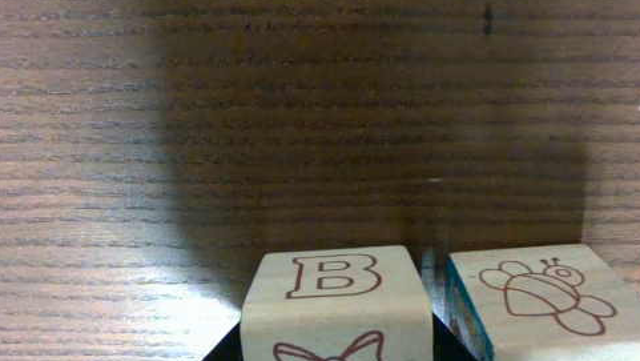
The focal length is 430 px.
Is distance camera to the spot at (564, 29) smaller than 17 centimetres? (Y/N)
Answer:
Y.
Is distance camera to the spot at (620, 44) smaller than 18 centimetres? (Y/N)
Answer:
Y.
Is distance camera to the spot at (357, 185) smaller than 20 centimetres? (Y/N)
Answer:
Y.
Is distance camera to the spot at (164, 157) smaller than 16 centimetres? (Y/N)
Answer:
Y.
Is distance camera to the spot at (76, 208) smaller than 20 centimetres? (Y/N)
Answer:
Y.
